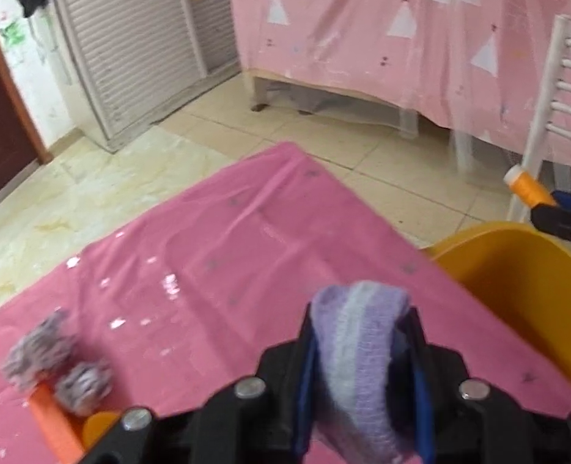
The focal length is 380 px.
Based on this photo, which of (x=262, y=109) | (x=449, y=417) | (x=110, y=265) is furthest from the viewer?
(x=262, y=109)

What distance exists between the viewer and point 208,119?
205.7 cm

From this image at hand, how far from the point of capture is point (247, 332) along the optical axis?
242 mm

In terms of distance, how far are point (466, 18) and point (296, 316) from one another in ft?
4.052

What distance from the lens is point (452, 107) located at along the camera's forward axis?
1.191 metres

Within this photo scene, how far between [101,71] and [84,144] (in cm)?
65.0

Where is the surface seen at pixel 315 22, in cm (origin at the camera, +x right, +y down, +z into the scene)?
(9.2, -87.7, 140.8)

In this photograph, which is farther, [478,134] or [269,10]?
[269,10]

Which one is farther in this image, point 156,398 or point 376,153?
point 376,153

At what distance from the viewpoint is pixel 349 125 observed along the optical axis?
173.8 centimetres

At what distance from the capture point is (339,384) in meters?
0.084

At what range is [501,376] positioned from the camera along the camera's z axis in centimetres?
18.1

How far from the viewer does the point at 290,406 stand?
75 mm

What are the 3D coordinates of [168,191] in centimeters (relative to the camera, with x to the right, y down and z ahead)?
(-54.4, -18.4, 167.2)

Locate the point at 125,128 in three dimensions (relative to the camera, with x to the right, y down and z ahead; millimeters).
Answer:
(-978, -596, 2047)

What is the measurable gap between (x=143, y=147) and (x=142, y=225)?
1865 millimetres

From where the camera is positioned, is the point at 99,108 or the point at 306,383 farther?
the point at 99,108

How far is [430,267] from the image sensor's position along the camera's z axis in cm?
24.8

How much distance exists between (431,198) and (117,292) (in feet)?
4.123

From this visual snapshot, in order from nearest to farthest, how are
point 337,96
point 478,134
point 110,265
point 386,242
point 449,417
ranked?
point 449,417 → point 386,242 → point 110,265 → point 478,134 → point 337,96

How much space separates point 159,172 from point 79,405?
171.5 cm

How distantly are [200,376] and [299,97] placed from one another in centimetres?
181.9

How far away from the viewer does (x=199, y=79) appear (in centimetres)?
229.8
